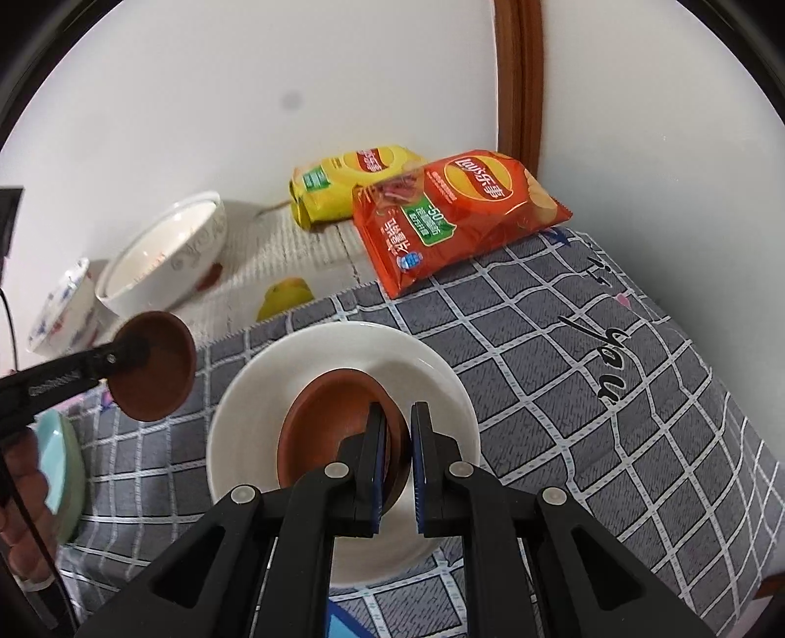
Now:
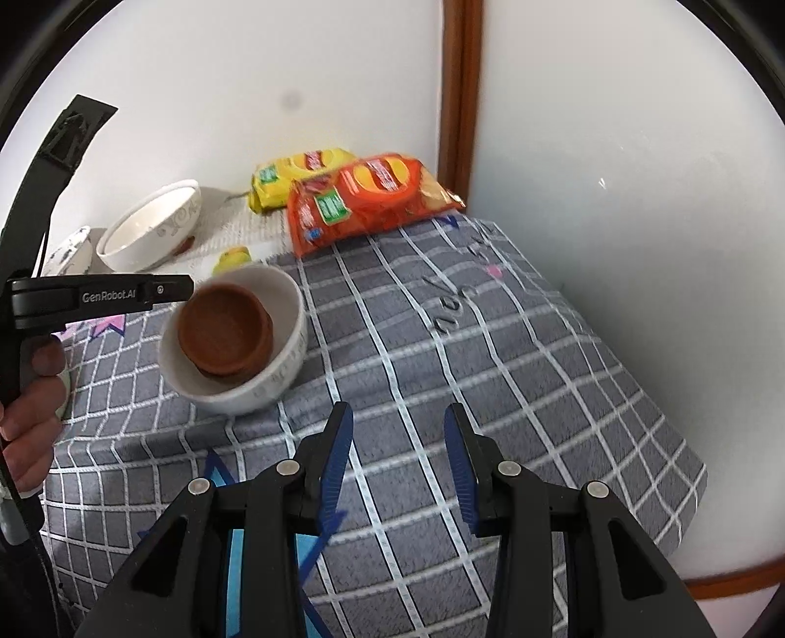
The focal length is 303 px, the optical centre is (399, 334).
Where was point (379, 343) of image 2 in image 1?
[548, 423]
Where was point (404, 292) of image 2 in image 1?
[550, 342]
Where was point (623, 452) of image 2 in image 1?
[748, 491]
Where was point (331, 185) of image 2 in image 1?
[421, 192]
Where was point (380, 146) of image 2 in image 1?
[437, 143]
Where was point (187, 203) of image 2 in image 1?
[208, 222]
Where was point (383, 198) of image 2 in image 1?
[490, 209]
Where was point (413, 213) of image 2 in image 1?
[524, 228]
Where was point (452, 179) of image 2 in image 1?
hidden
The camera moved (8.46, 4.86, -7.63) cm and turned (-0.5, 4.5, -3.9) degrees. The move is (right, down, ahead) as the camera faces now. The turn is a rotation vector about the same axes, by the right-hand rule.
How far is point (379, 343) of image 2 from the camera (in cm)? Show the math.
Match in image 1: (548, 423)
Lens distortion: too large to triangulate
Estimated depth ≈ 23.5 cm
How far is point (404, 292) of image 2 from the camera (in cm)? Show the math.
Match in image 1: (550, 342)
Lens distortion: too large to triangulate
Estimated depth ≈ 27.8 cm
